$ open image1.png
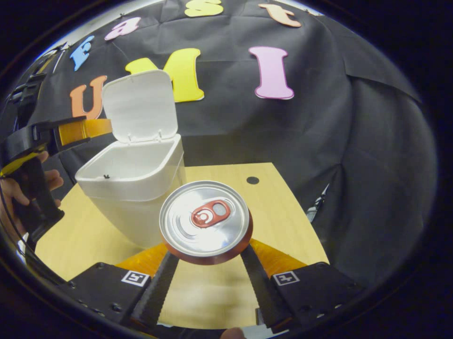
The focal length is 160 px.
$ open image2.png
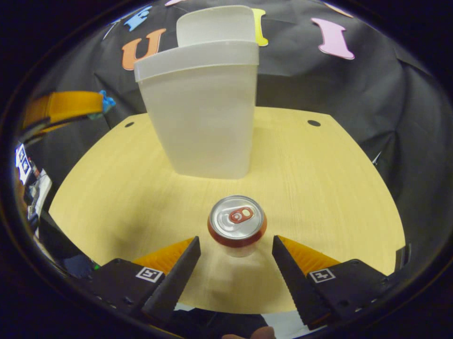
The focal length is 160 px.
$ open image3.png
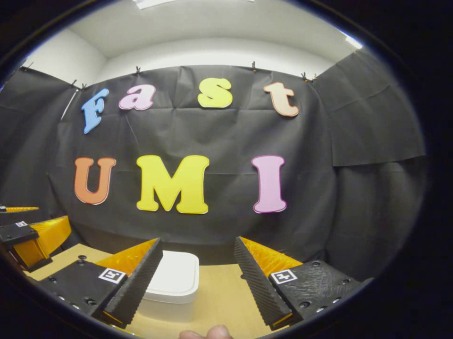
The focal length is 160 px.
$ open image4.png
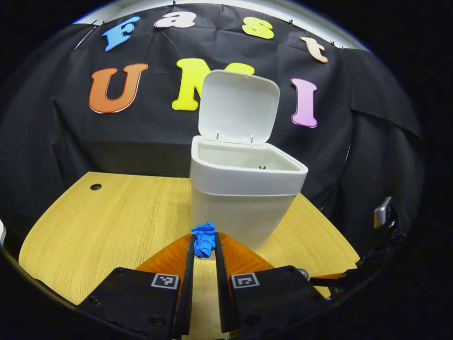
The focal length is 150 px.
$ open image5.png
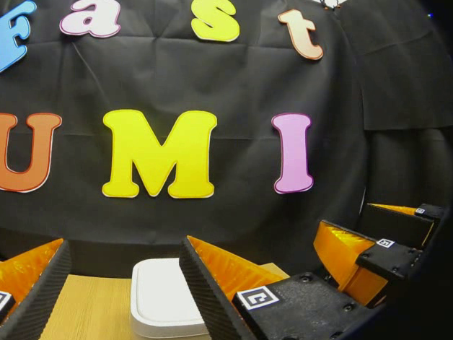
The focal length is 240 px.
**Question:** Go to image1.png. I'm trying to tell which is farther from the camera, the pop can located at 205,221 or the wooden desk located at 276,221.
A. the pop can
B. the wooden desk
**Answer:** B.

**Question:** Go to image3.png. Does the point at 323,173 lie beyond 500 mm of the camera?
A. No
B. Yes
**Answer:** B.

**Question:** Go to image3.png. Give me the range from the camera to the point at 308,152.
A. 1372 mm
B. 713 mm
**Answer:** B.

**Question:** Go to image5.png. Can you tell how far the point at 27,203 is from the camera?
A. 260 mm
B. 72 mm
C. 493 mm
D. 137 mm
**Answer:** C.

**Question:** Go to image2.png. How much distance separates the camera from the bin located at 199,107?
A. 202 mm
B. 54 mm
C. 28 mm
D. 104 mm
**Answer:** A.

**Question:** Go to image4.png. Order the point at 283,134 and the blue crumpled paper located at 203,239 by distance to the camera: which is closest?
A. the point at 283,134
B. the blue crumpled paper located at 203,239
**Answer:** B.

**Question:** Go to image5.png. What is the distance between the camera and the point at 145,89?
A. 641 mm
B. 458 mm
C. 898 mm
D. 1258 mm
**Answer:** A.

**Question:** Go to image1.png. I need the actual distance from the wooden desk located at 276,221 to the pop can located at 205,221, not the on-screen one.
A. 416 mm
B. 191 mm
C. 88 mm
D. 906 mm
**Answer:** A.

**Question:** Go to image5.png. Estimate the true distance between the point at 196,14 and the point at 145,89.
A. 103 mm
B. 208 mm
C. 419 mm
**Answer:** C.

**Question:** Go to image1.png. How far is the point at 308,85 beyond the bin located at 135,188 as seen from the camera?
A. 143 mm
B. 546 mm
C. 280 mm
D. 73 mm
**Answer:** C.

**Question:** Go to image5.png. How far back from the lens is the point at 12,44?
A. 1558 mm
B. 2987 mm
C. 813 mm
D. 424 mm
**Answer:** D.

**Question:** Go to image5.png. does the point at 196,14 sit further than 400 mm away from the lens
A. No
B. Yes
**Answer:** B.

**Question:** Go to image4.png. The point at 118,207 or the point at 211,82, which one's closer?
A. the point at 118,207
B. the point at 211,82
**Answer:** B.

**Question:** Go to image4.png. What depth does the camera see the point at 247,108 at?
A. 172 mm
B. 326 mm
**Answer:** B.

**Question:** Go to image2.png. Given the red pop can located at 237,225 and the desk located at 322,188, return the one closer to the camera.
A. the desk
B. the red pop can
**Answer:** B.

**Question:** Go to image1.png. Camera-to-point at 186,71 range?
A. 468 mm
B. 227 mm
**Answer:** A.

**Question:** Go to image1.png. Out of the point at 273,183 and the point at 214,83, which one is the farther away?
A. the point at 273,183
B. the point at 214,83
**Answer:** A.

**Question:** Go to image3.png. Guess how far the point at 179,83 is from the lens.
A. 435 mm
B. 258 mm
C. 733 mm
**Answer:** C.

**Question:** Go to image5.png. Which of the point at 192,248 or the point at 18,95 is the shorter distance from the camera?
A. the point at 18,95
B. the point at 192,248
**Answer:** B.

